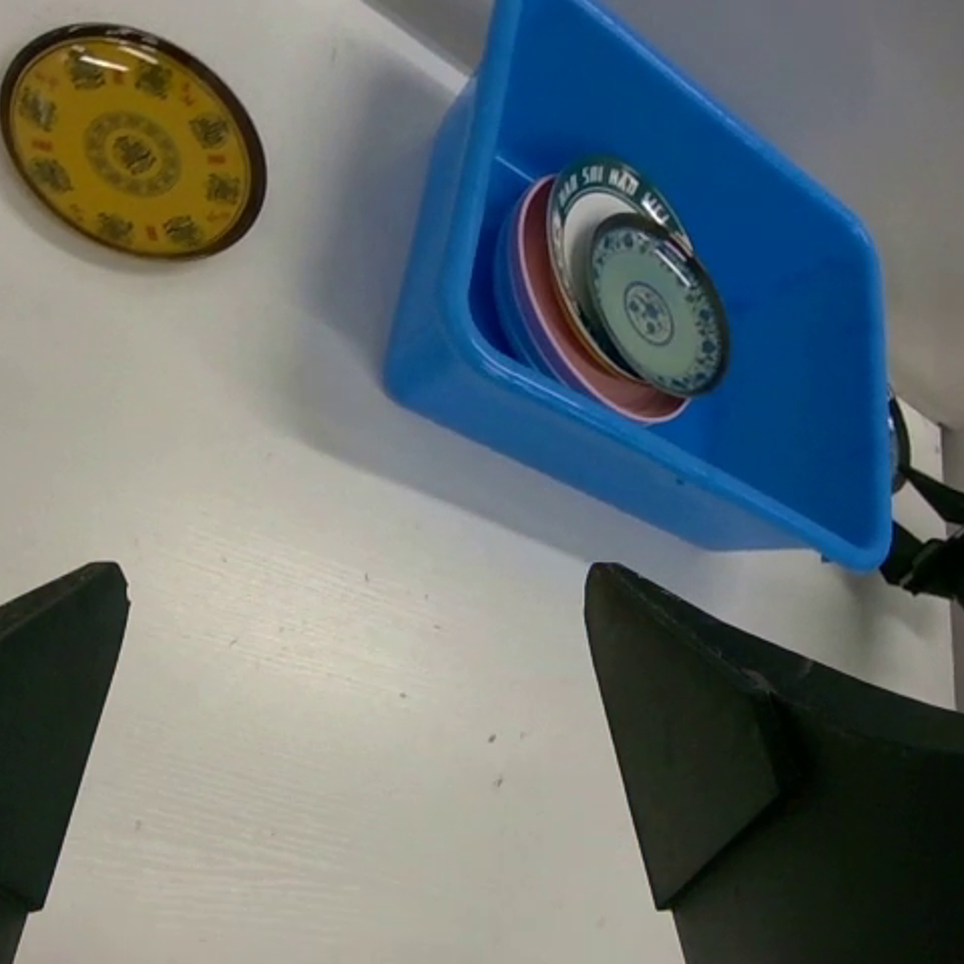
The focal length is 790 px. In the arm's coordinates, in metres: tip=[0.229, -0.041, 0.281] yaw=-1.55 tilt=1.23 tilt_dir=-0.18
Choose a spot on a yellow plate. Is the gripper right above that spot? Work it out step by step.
Yellow plate: at (125, 135)
Where the gripper would land: (104, 667)
Offset right in the image: about -0.020 m, ignoring height (the point only appears right of the landing spot because of the viewpoint)
Offset up in the image: about 0.301 m
Image right, in the arm's axes = (cos(yaw), sin(yaw)) = (cos(-1.55), sin(-1.55)) = (0.021, -1.000)
Image up, in the arm's axes = (-sin(yaw), cos(yaw)) = (1.000, 0.021)
Move = offset right * image right + offset up * image up = -0.020 * (0.021, -1.000) + 0.301 * (1.000, 0.021) = (0.301, 0.026) m
New position = tip + move = (0.229, -0.041) + (0.301, 0.026) = (0.530, -0.015) m
Distance to move = sqrt(0.301^2 + 0.026^2) = 0.302 m
Lined up (within 0.02 m)? 0.302 >= 0.02, so no
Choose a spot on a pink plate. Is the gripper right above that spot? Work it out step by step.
Pink plate: at (563, 352)
Where the gripper would land: (104, 667)
Offset right in the image: about 0.271 m
Offset up in the image: about 0.216 m
Image right, in the arm's axes = (cos(yaw), sin(yaw)) = (cos(-1.55), sin(-1.55)) = (0.021, -1.000)
Image up, in the arm's axes = (-sin(yaw), cos(yaw)) = (1.000, 0.021)
Move = offset right * image right + offset up * image up = 0.271 * (0.021, -1.000) + 0.216 * (1.000, 0.021) = (0.222, -0.266) m
New position = tip + move = (0.229, -0.041) + (0.222, -0.266) = (0.451, -0.307) m
Distance to move = sqrt(0.222^2 + (-0.266)^2) = 0.346 m
Lined up (within 0.02 m)? 0.346 >= 0.02, so no
